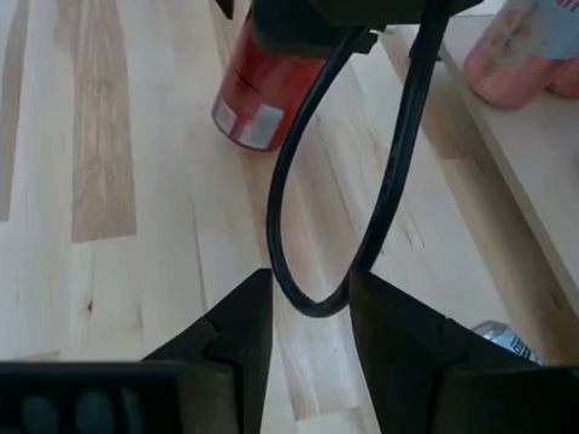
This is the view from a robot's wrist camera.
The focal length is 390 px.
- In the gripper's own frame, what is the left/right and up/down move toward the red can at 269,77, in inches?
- Left: 0.6 inches; up: 2.1 inches
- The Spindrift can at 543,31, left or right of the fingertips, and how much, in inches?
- Right: 6.7 inches
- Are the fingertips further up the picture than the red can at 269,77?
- No
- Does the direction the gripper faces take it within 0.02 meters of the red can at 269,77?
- No
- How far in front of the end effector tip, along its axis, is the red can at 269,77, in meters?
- 0.162 meters
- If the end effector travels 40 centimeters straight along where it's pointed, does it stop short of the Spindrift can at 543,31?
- No
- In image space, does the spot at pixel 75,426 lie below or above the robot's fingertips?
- Below
